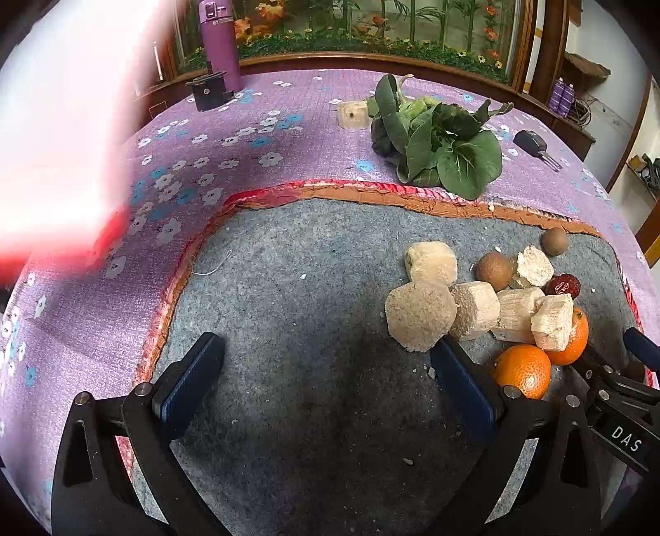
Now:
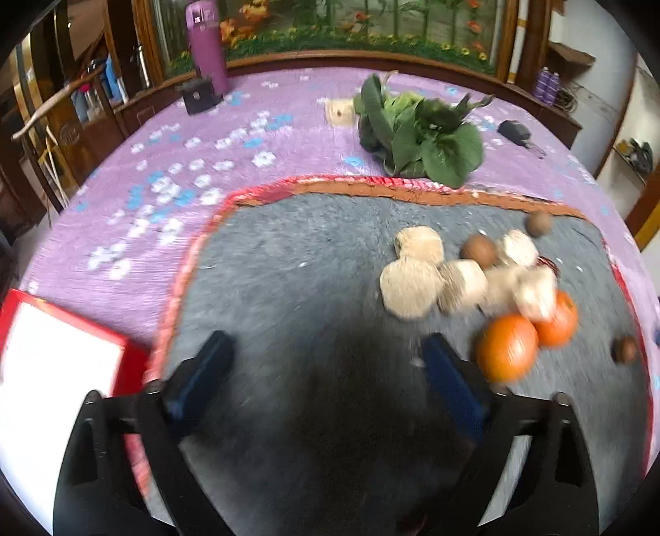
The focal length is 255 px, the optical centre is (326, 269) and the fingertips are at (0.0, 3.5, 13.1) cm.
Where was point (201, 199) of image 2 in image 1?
[202, 199]
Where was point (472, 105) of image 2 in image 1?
[491, 112]
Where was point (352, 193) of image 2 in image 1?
[361, 200]
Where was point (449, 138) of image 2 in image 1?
[466, 146]
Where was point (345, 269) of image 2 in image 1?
[349, 285]
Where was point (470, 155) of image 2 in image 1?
[488, 165]
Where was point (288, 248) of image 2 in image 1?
[289, 258]
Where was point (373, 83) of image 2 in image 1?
[389, 84]
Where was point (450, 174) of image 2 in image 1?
[466, 184]
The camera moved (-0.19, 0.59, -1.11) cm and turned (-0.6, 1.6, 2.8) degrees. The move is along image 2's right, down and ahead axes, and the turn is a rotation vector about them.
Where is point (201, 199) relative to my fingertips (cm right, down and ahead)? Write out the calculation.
Same point in image 1: (202, 199)
Lens distortion: too large to triangulate
Depth by eye ≈ 19.5 cm
Right of the camera ≈ -10.9 cm
Down from the camera ≈ -6.1 cm
From the fingertips = (right, down, depth) − fingertips = (-10.9, -6.1, 19.5) − (0.0, 3.5, 13.1) = (-10.9, -9.6, 6.4) cm
Would closing now pinch that exact spot? no
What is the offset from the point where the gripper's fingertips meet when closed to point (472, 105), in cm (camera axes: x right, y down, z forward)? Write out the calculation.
Same point in image 1: (491, 112)
Lens distortion: too large to triangulate
Depth by eye ≈ 16.1 cm
Right of the camera ≈ 12.7 cm
Down from the camera ≈ -14.4 cm
From the fingertips = (right, down, depth) − fingertips = (12.7, -14.4, 16.1) − (0.0, 3.5, 13.1) = (12.7, -17.9, 3.0) cm
Would closing now pinch that exact spot? no
